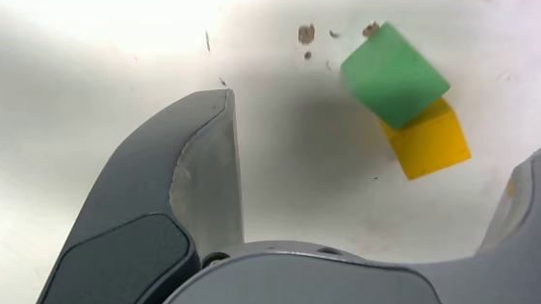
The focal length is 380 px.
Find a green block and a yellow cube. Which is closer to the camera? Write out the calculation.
Green block: pixel (390, 77), depth ≈ 20.9 cm
Yellow cube: pixel (428, 144), depth ≈ 24.3 cm
Compare the depths: 20.9 < 24.3
Answer: green block
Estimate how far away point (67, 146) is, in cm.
30.6
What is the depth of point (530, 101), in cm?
25.1
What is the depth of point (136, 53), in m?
0.26
